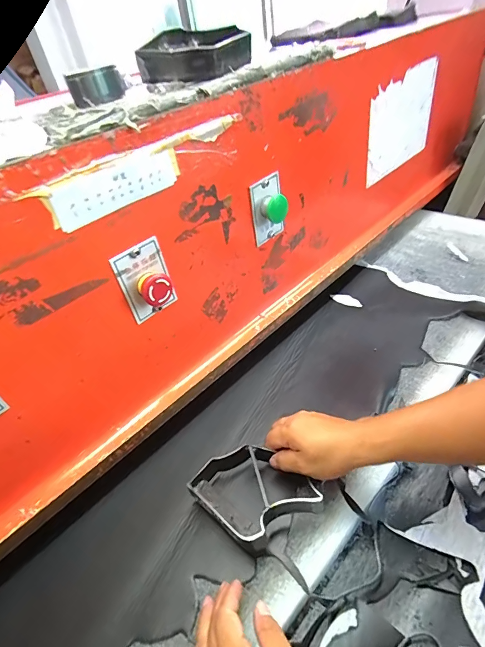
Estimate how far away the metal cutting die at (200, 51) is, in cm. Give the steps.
Edge pixels: (135, 56), (251, 52)
True size ~ 13.4 cm
Size in the image = sqrt((251 - 135)**2 + (56 - 52)**2) = 116 px
Focal length ~ 360 px
Depth = focal length * true size / size in the image = 360 * 13.4 / 116 = 41.6 cm
